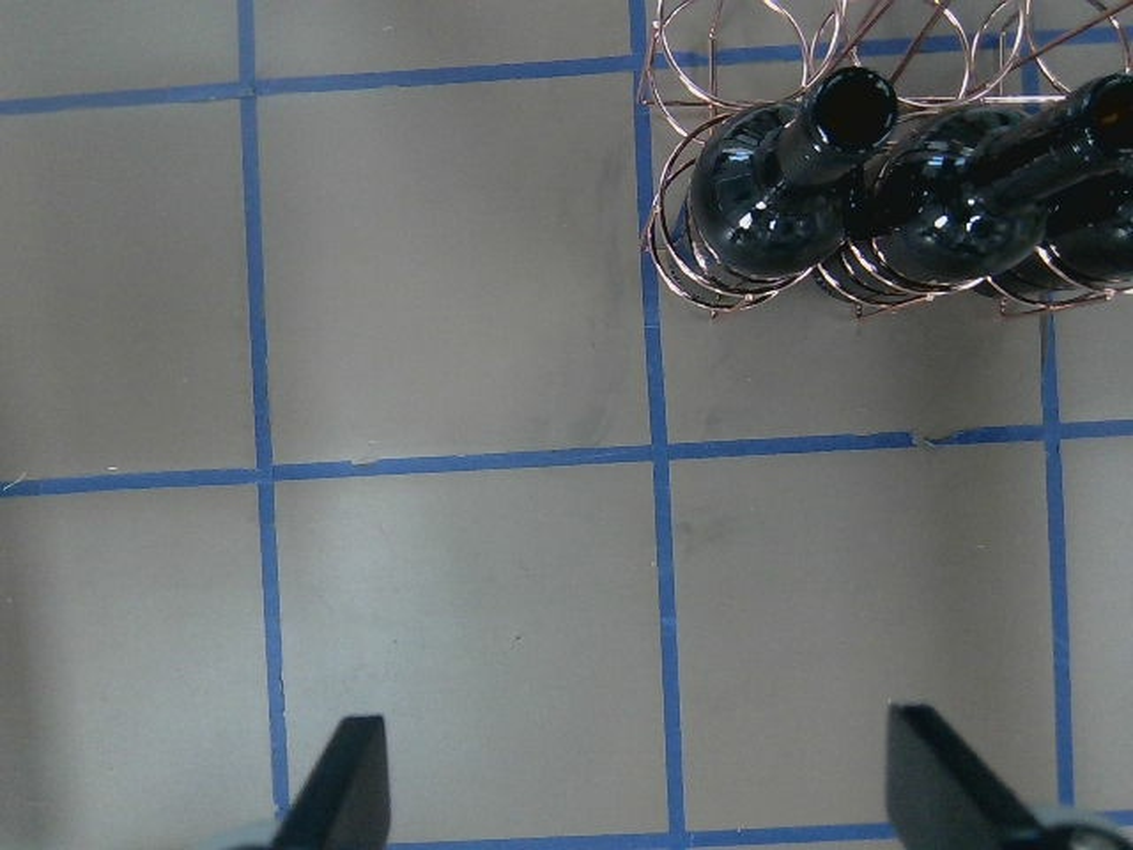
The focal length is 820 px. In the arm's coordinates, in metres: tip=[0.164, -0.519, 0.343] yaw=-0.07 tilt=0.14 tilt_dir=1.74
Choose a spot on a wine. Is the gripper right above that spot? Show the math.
Wine: pixel (765, 209)
Spot straight below the gripper: (612, 545)
Gap right in the picture ≈ 0.060 m
Gap up in the picture ≈ 0.150 m
Picture right, in the arm's axes = (cos(yaw), sin(yaw)) = (cos(-0.07), sin(-0.07)) = (0.998, -0.070)
Picture up, in the arm's axes = (-sin(yaw), cos(yaw)) = (0.070, 0.998)
Move = gap right × picture right + gap up × picture up = 0.060 × (0.998, -0.070) + 0.150 × (0.070, 0.998) = (0.070, 0.145) m
New position = tip + move = (0.164, -0.519) + (0.070, 0.145) = (0.234, -0.374) m
Distance to move = √(0.070² + 0.145²) = 0.161 m
Lined up (within 0.02 m)? 0.161 ≥ 0.02, so no
